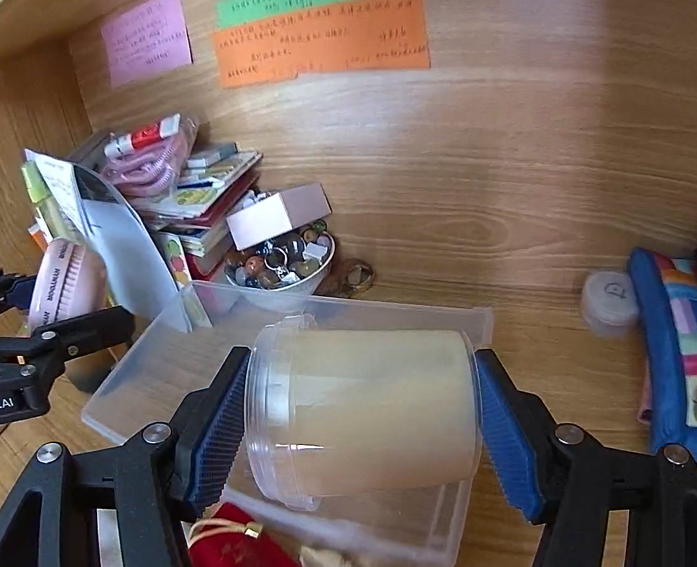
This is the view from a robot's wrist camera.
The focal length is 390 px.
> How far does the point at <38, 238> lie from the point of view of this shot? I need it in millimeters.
374 mm or so.
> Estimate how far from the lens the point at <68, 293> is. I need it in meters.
I'd say 0.143 m.
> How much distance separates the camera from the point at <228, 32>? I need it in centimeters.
Roughly 29.9 cm.
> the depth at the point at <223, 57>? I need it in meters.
Roughly 0.319 m from the viewpoint.
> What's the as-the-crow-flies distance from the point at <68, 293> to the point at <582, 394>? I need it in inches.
It's about 13.2 in.
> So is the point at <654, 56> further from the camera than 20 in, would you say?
no
